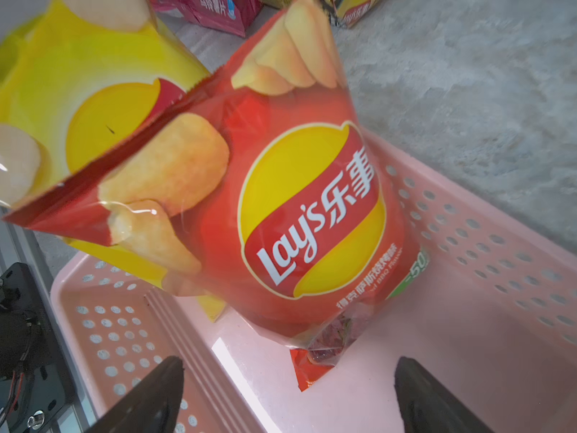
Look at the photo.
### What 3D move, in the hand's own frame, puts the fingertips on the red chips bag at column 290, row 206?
0.1 cm left, then 4.7 cm up, then 4.0 cm forward

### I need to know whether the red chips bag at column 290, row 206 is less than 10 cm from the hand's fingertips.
yes

